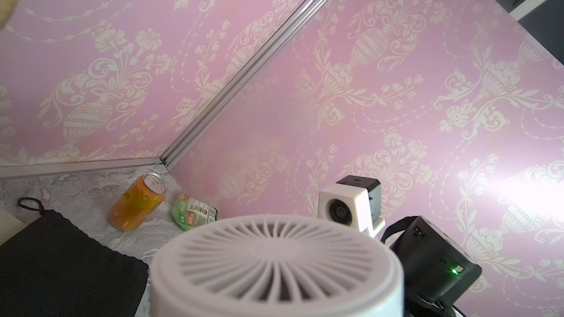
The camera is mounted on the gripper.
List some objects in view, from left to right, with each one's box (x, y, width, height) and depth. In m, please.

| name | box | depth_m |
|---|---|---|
| orange soda can | [109, 173, 58, 58] | 0.463 |
| green snack package | [173, 192, 45, 39] | 0.671 |

